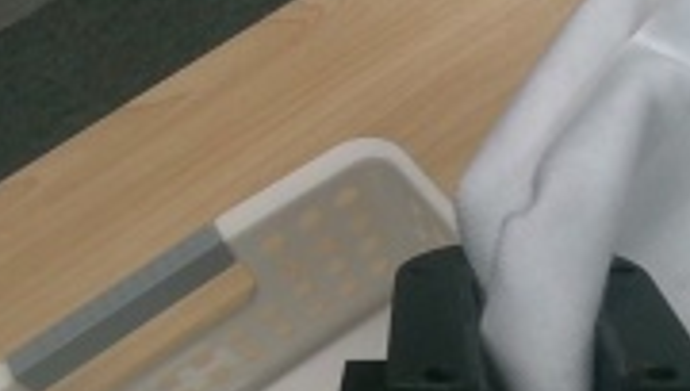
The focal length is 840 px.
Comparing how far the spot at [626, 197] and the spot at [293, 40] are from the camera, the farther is the spot at [293, 40].
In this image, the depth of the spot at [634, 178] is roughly 0.090 m.
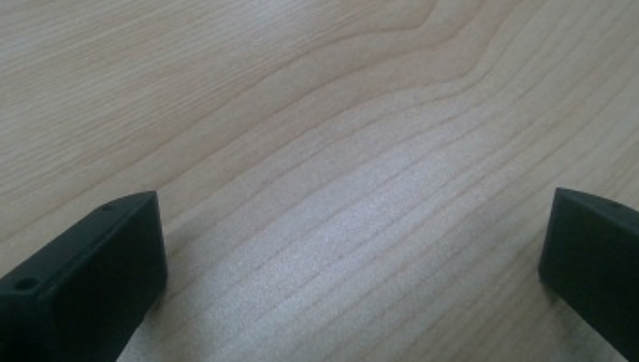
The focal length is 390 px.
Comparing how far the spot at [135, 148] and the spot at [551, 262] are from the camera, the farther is the spot at [135, 148].
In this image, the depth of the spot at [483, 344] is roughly 0.090 m.
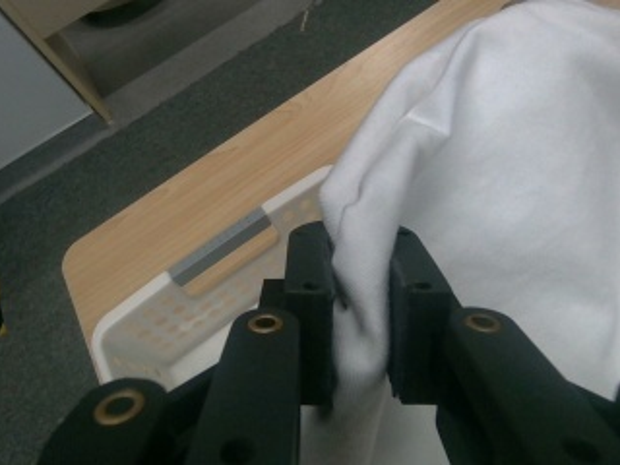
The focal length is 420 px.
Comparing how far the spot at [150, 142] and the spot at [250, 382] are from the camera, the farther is the spot at [150, 142].
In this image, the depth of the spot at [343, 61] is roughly 1.352 m.
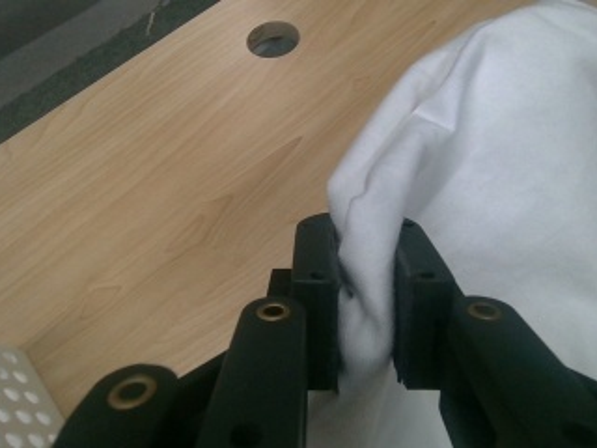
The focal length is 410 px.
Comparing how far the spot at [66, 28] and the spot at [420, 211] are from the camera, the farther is the spot at [66, 28].
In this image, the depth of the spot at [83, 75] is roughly 1.271 m.
